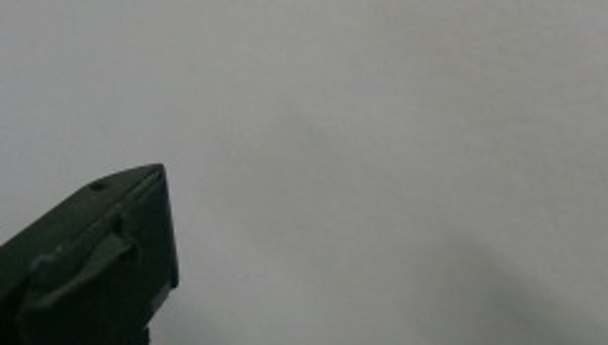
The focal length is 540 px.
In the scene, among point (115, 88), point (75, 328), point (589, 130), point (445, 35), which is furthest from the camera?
point (115, 88)

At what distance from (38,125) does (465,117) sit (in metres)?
0.14

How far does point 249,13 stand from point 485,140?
93mm

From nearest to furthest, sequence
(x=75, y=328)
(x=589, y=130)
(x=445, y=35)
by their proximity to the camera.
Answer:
(x=75, y=328)
(x=589, y=130)
(x=445, y=35)

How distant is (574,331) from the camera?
13.6 centimetres

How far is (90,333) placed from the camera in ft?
0.23

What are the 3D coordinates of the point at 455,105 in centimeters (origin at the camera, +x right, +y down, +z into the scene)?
(4.8, -2.1, 16.3)

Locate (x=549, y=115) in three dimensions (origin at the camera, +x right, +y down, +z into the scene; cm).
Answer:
(7.5, -1.8, 15.6)

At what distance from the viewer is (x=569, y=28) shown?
16.4 cm

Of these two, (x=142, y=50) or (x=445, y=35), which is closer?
(x=445, y=35)

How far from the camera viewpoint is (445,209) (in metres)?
0.15

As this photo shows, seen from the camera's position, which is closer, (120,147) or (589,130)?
(589,130)

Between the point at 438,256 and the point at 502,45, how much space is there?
72 millimetres

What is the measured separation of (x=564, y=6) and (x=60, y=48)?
17.5 centimetres

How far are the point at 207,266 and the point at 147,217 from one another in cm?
8.1

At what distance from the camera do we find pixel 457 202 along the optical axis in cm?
15.4

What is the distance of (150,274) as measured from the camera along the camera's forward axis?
0.281ft

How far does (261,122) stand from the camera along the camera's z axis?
176mm

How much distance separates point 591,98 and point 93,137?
0.16 meters

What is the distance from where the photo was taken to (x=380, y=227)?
15.6 cm

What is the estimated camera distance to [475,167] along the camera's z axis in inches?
6.13

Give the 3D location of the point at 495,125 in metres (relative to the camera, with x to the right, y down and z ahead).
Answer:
(0.059, -0.014, 0.159)
